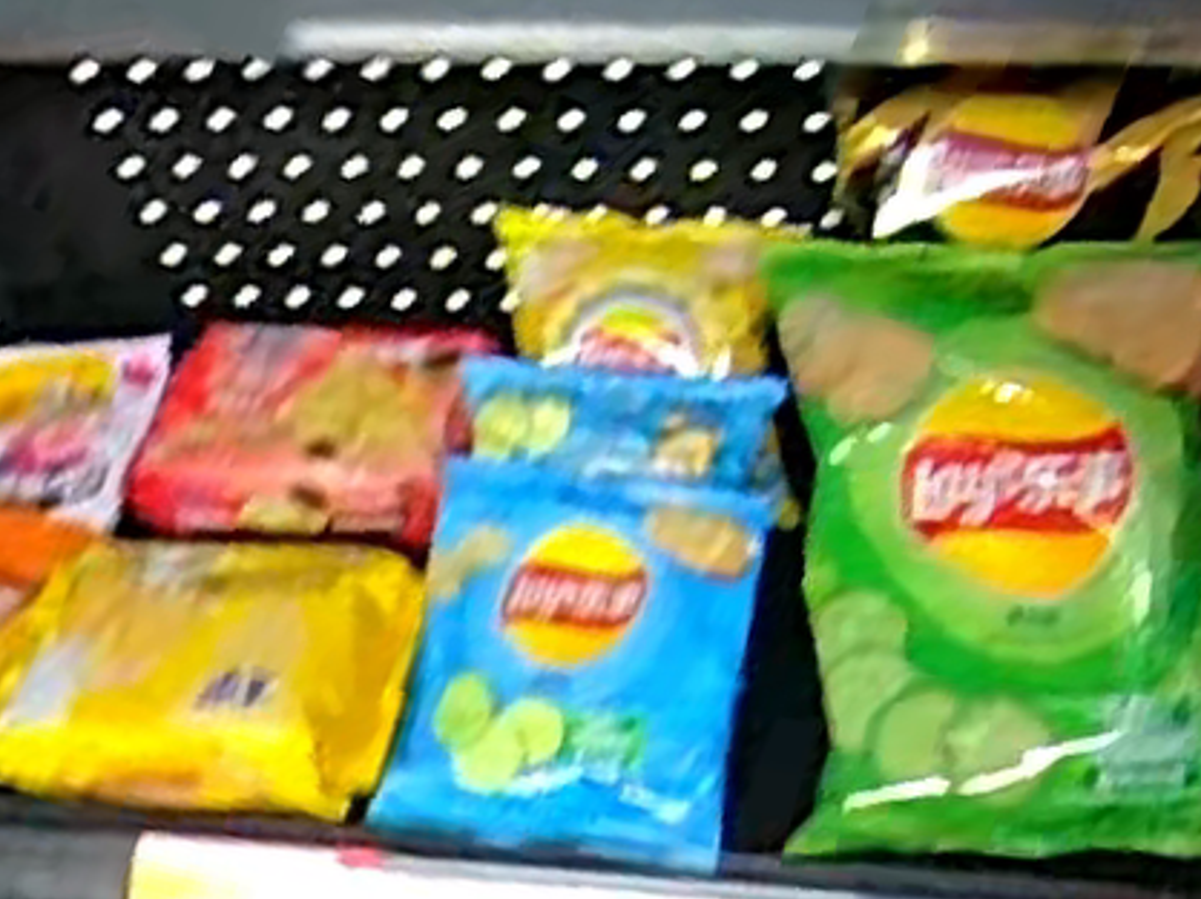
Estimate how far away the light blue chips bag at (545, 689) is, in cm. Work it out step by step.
Edge pixels: (598, 477), (539, 848)
True size ~ 14.2 cm
Apparent size = sqrt((598 - 539)**2 + (848 - 477)**2) = 376 px
Focal length ~ 1930 px
Depth = focal length * true size / apparent size = 1930 * 14.2 / 376 = 72.9 cm
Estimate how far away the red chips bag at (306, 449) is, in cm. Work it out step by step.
Edge pixels: (151, 423), (459, 440)
True size ~ 12.9 cm
Apparent size = sqrt((459 - 151)**2 + (440 - 423)**2) = 308 px
Depth = focal length * true size / apparent size = 1930 * 12.9 / 308 = 80.8 cm
